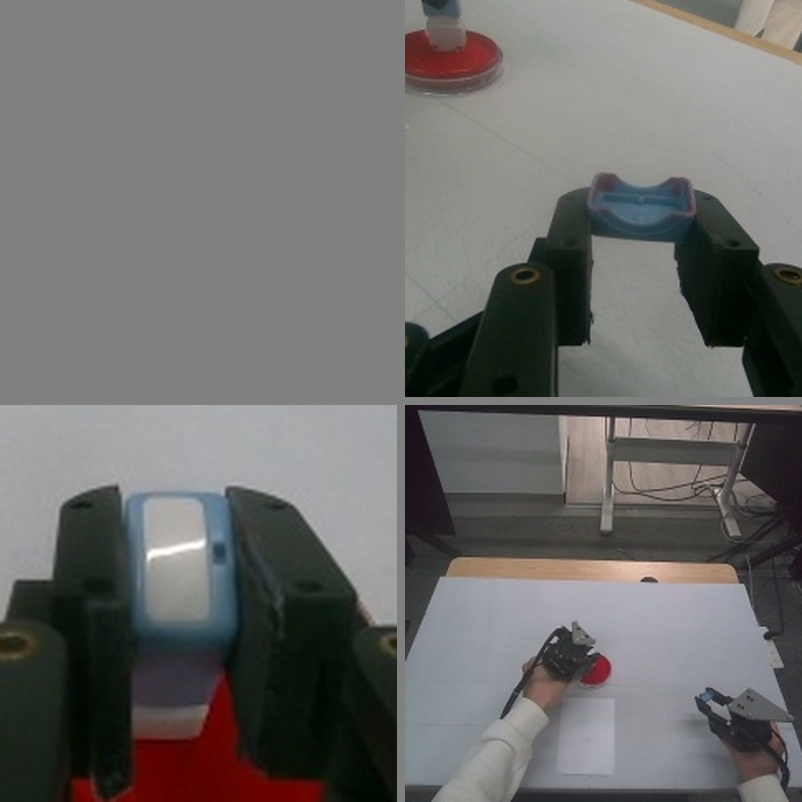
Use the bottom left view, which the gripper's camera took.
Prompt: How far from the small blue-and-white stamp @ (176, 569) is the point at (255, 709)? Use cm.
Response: about 2.3cm

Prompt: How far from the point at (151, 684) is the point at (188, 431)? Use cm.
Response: about 9.3cm

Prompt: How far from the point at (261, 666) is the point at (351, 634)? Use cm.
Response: about 1.2cm

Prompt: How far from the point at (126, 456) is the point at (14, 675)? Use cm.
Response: about 11.5cm

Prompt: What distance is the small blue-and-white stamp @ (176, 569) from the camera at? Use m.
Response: about 0.100m

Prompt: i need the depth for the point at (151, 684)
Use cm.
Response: about 10.7cm

